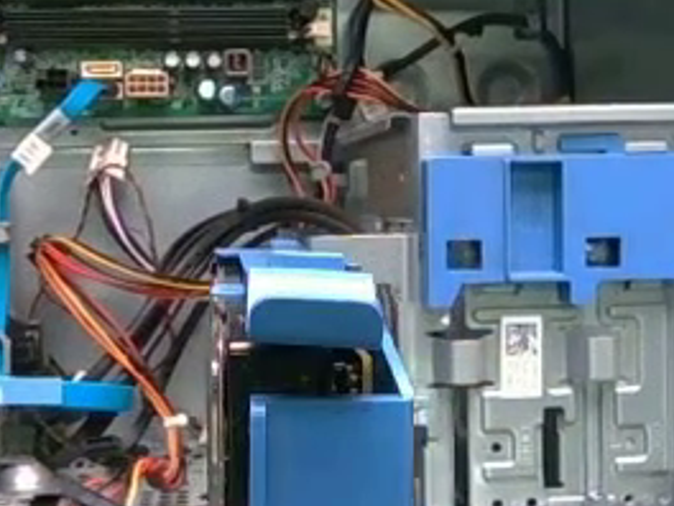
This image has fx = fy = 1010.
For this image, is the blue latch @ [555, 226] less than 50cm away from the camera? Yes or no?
yes
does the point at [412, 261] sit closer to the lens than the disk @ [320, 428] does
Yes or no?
no
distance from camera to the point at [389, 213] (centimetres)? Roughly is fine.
36cm
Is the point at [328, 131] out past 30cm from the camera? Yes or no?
yes
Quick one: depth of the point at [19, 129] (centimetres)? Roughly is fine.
43cm
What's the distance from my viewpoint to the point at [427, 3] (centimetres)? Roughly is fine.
47cm
